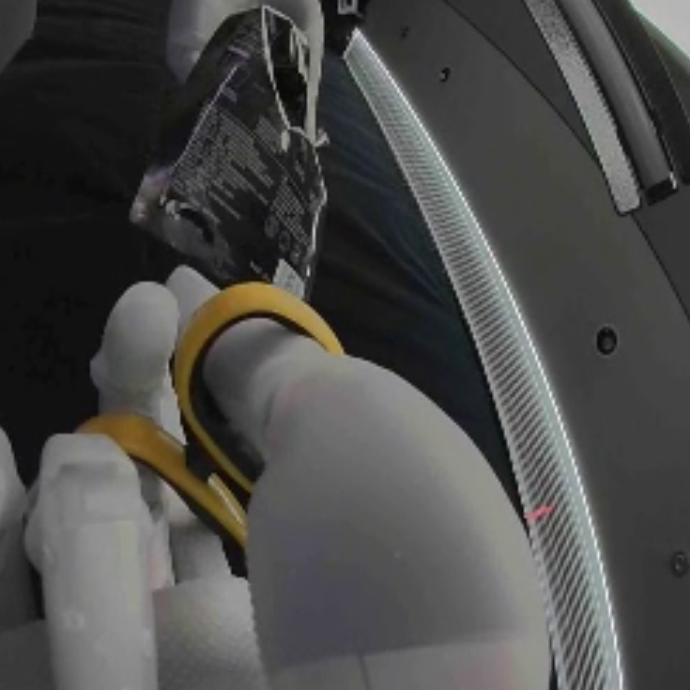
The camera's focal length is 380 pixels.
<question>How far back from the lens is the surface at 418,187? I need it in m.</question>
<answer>~1.96 meters</answer>
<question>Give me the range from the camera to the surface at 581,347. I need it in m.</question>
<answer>~1.27 meters</answer>
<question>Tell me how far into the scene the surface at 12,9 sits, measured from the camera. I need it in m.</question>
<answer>~0.34 meters</answer>
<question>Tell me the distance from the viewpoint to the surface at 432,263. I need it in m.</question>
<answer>~1.74 meters</answer>
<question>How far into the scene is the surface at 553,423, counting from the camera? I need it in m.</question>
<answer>~1.30 meters</answer>
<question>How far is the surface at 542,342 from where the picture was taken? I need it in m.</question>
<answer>~1.39 meters</answer>
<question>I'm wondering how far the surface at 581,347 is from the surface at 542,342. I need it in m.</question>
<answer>~0.16 meters</answer>
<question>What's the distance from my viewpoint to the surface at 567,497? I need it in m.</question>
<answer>~1.20 meters</answer>
